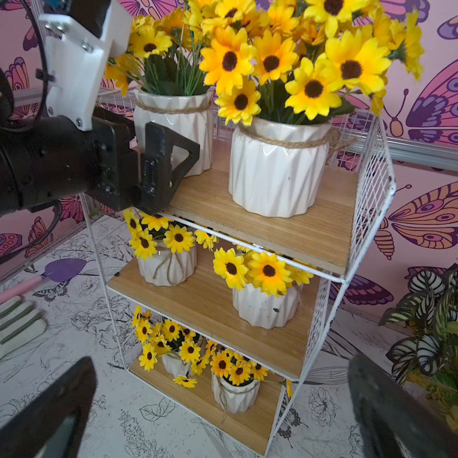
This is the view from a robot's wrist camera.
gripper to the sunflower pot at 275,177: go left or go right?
right

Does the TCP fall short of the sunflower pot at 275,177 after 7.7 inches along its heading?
no

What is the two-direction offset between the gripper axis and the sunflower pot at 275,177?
right by 1.7 inches and up by 0.9 inches

